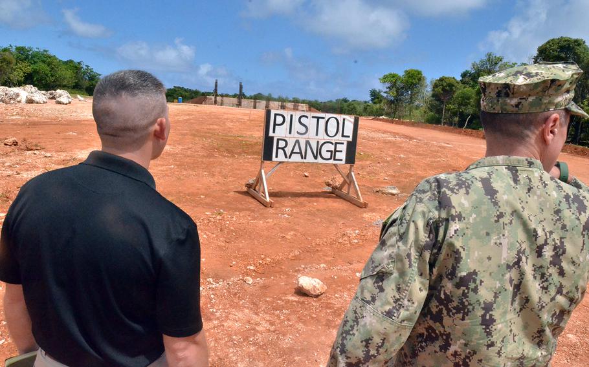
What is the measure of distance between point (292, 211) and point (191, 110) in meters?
21.3

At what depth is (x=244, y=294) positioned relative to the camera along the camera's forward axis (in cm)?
438

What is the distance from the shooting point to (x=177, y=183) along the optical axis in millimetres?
8945

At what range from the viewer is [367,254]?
5773 millimetres

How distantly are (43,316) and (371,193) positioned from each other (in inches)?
341

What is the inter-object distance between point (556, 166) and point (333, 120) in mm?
6642

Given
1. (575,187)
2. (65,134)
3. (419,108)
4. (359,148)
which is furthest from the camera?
(419,108)

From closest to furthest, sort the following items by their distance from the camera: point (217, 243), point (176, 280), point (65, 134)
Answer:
point (176, 280), point (217, 243), point (65, 134)

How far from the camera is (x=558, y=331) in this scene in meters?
1.60

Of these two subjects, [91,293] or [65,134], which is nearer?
[91,293]

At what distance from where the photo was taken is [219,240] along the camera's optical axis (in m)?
5.81

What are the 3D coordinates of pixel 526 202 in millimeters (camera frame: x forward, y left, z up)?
(1430, -778, -64)

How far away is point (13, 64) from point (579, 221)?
47.2m

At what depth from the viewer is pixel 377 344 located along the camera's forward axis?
1.39 meters

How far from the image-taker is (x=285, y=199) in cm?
842

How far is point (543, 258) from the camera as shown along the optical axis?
57.1 inches

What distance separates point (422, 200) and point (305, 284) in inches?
124

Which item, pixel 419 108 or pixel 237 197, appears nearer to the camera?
pixel 237 197

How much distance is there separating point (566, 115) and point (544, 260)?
512 millimetres

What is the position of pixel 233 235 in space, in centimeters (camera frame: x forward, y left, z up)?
(606, 87, -74)

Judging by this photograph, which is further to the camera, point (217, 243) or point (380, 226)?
point (380, 226)

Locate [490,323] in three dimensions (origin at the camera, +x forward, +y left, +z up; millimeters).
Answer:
(1428, -658, -469)

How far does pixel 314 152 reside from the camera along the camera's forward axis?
27.1ft
